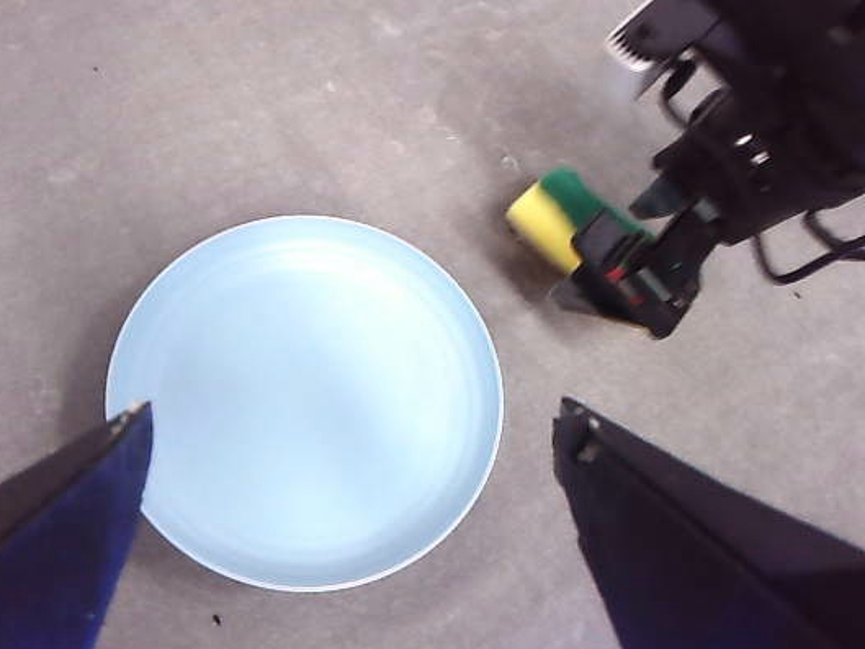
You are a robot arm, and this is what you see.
The sponge is on the left or the right of the end effector?
Options: left | right
Answer:
right
What is the remaining forward travel for the fingers to reach the sponge?
Options: 56 cm | 30 cm
Answer:
30 cm
Give the horizontal offset in the image from the fingertips to the plate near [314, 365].
Options: right: 2 cm | left: 2 cm
Answer:
left: 2 cm
How far does the TCP still need to travel forward to reach the level of the plate?
Options: 88 cm | 24 cm | 57 cm | 37 cm
Answer:
24 cm
